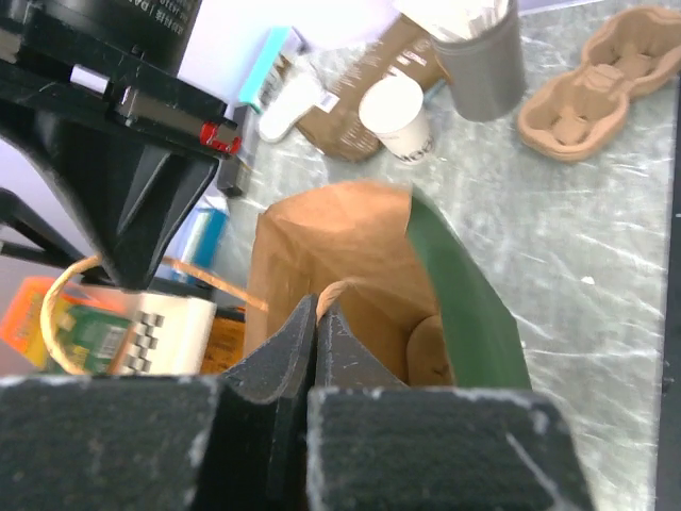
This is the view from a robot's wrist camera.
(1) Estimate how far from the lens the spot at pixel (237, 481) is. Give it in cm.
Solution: 4.4
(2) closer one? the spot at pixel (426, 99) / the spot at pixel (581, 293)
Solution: spot at pixel (581, 293)
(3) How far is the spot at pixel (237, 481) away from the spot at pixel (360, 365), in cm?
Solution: 4.5
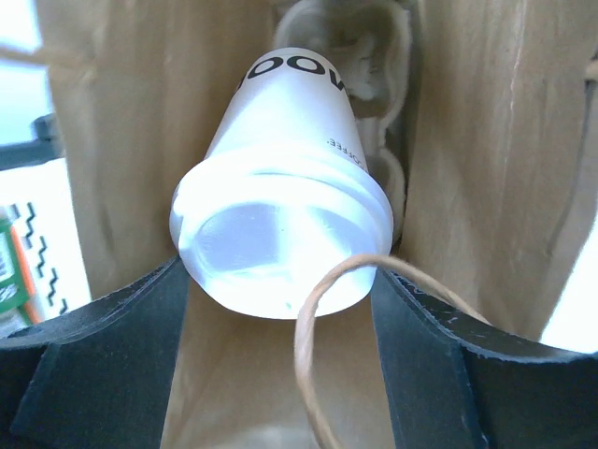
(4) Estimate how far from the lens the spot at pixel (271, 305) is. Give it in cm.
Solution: 15.0
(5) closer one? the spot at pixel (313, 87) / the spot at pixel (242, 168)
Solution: spot at pixel (242, 168)
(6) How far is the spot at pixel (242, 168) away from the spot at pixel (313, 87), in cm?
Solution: 6.8
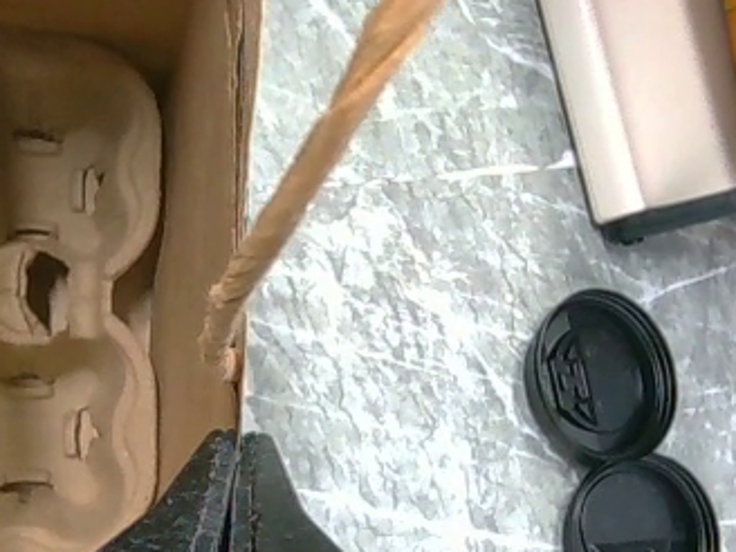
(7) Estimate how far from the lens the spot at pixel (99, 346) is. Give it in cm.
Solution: 32.6
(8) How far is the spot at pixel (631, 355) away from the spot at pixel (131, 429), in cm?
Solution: 29.0
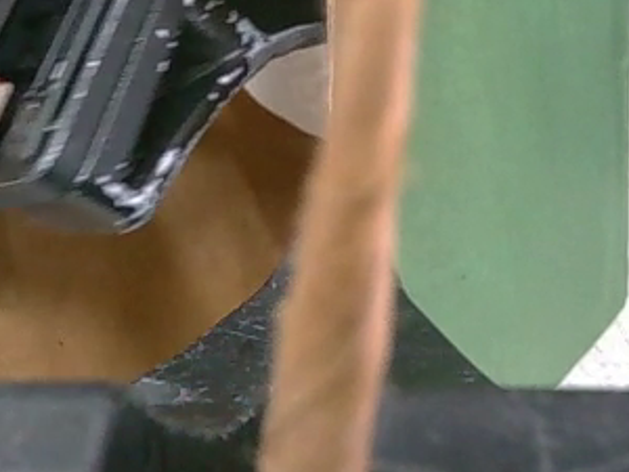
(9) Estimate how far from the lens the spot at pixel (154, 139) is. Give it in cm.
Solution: 11.7
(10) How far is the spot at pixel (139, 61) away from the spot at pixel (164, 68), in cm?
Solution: 0.4
